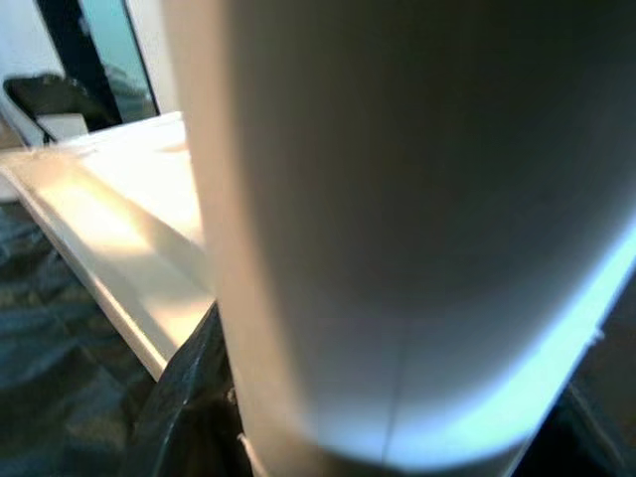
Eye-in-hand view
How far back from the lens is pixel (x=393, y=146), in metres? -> about 0.043 metres
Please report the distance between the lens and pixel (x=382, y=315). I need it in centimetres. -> about 5.2 centimetres
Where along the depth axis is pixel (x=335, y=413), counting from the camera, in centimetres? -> about 6.2 centimetres
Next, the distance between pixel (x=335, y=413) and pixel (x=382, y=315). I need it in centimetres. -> about 2.1 centimetres
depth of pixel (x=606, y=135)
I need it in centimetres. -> about 4.2 centimetres
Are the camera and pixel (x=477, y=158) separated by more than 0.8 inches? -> yes
